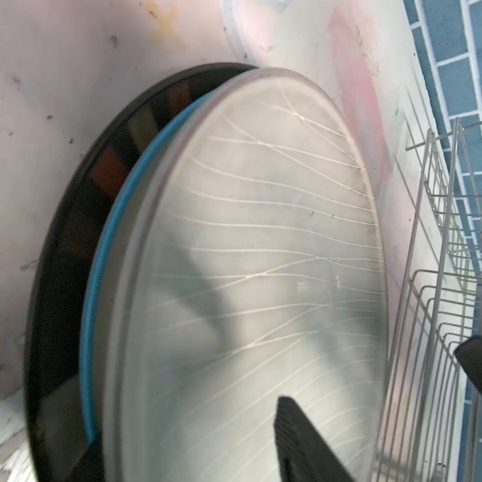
1. Depth estimate for the dark-banded plate at (64, 269), please. [m] Round it.
approx. 0.09 m
2. With depth held fixed, what translation aligns the gripper with the dark-banded plate at (64, 269) (m)? Round it.
left 0.04 m, up 0.04 m
